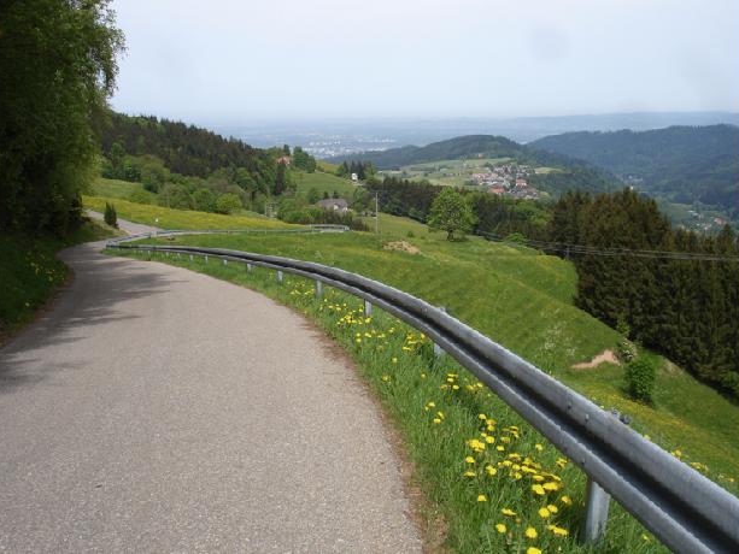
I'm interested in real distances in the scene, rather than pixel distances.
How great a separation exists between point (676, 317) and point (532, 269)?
13335 mm

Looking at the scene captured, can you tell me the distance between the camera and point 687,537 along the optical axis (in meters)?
2.61

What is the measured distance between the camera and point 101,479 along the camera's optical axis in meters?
4.60

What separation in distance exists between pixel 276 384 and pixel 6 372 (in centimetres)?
376

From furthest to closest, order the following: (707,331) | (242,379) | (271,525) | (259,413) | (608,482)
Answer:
(707,331) > (242,379) > (259,413) > (271,525) > (608,482)

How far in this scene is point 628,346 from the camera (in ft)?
137

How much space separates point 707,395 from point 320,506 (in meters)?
47.8

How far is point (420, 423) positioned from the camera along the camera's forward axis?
17.8ft

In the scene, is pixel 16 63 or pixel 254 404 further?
pixel 16 63

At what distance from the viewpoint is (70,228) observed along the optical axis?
53.6m

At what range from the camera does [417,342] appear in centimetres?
869

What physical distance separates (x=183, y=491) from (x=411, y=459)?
1.80 m

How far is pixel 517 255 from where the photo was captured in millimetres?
64139

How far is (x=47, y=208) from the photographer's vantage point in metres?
39.6

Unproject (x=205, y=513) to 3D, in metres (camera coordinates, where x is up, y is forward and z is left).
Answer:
(-1.61, 4.06, 1.11)

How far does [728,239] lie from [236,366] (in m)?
67.1

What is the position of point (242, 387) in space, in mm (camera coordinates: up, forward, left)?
(-1327, 7184, 1522)

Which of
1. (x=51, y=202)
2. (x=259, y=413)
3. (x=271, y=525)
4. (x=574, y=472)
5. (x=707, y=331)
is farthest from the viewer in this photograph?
(x=707, y=331)

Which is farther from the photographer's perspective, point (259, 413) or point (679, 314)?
point (679, 314)

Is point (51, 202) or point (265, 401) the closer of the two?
point (265, 401)

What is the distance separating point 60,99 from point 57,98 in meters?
0.84

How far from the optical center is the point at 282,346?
368 inches

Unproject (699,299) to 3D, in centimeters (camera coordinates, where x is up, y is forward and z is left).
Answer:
(-201, 5375, -2980)
